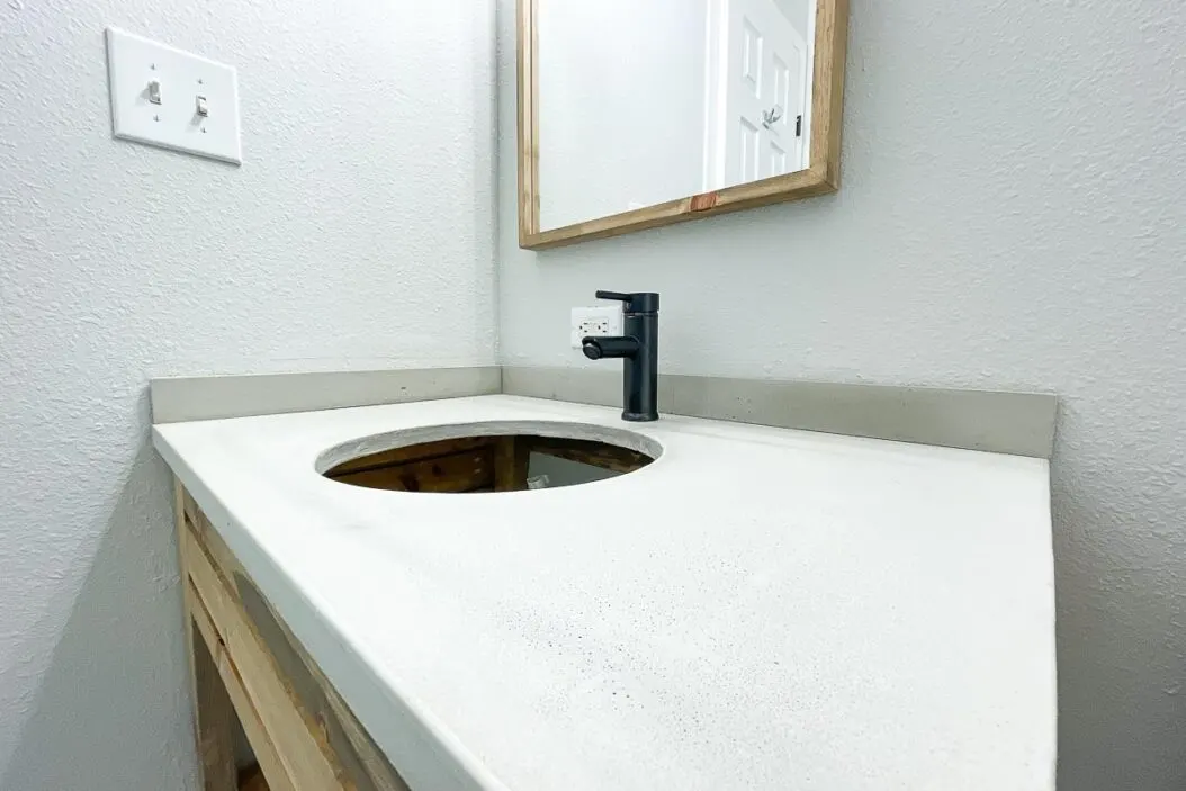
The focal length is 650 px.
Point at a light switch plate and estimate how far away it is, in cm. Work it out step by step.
Position in the image: (172, 97)
Edges: (107, 55), (242, 152)
Span in the image = sqrt((242 - 107)^2 + (152 - 55)^2) = 166 px
Real span ≈ 14.8 cm
Distance from the camera = focal length * real span / span in the image = 650 * 14.8 / 166 = 58.0 cm
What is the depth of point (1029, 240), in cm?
46.5
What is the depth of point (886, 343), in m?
0.53
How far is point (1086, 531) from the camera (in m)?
0.46
